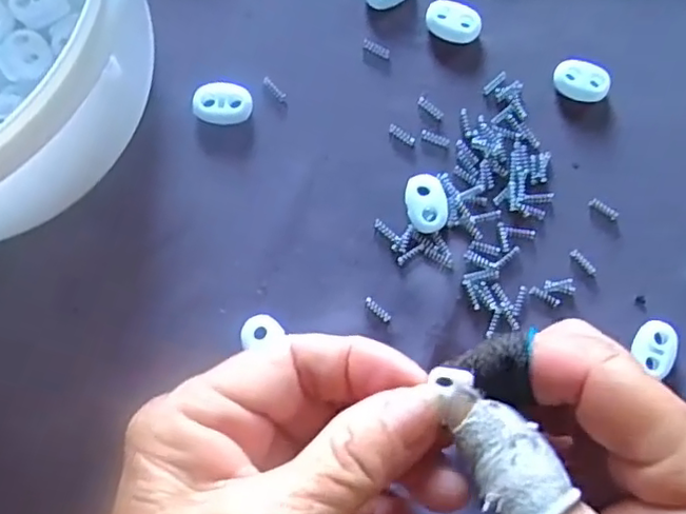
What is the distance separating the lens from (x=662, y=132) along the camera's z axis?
254mm

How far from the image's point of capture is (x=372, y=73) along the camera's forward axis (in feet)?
0.856

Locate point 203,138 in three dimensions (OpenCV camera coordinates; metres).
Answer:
(-0.054, -0.046, 0.256)

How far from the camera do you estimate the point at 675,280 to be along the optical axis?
24.3 cm

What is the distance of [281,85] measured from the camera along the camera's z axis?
26.0cm

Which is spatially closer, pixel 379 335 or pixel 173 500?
pixel 173 500

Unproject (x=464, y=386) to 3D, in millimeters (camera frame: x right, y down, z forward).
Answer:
(32, 34, 171)

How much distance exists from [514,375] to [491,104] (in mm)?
130

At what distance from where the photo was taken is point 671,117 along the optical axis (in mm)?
256

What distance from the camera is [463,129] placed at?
0.255m

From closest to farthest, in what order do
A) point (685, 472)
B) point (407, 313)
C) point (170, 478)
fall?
point (685, 472)
point (170, 478)
point (407, 313)

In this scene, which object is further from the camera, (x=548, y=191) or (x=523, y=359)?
(x=548, y=191)

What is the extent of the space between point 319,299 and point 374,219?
37 mm

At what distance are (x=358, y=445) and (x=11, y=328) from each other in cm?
15.3

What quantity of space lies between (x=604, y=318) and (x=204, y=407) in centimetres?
15.3

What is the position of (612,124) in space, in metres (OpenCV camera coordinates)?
(0.109, -0.054, 0.256)

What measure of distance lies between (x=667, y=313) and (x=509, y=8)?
0.451 ft

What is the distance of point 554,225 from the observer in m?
0.249

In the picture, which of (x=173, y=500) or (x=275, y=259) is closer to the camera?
(x=173, y=500)

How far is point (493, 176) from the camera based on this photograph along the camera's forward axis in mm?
251

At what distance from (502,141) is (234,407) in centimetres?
14.8

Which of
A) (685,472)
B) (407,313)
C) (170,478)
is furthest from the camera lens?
(407,313)

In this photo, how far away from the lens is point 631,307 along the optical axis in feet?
0.799
